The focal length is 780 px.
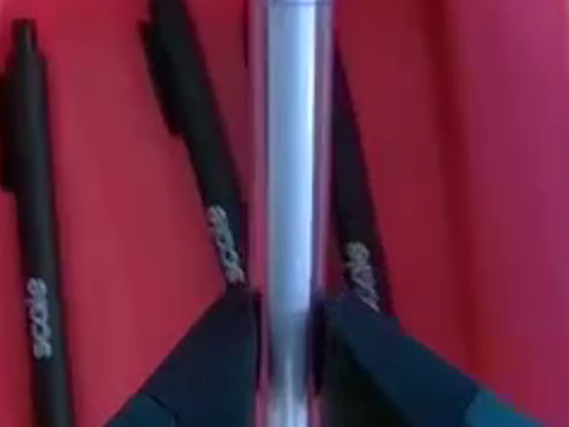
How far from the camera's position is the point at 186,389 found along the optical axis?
0.245ft

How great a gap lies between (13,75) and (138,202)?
0.149 feet

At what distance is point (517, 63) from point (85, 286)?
0.378 ft

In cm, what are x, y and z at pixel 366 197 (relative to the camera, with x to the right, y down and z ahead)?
(2.0, -0.4, 19.6)

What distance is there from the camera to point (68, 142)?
0.198 meters

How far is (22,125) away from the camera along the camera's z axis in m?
0.192

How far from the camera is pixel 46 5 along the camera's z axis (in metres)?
0.199

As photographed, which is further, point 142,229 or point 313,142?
point 142,229

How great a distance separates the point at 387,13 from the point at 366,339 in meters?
0.132

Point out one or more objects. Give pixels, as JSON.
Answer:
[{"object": "clear pen", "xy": [284, 49]}]

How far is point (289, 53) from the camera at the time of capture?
97 millimetres

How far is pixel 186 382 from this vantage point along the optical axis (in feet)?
0.251

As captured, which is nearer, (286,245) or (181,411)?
(181,411)

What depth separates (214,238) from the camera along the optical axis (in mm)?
197

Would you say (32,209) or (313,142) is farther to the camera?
(32,209)

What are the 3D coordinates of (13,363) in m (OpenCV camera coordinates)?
(-0.068, 0.037, 0.190)

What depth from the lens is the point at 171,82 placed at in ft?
0.649

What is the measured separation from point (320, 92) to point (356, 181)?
97 millimetres
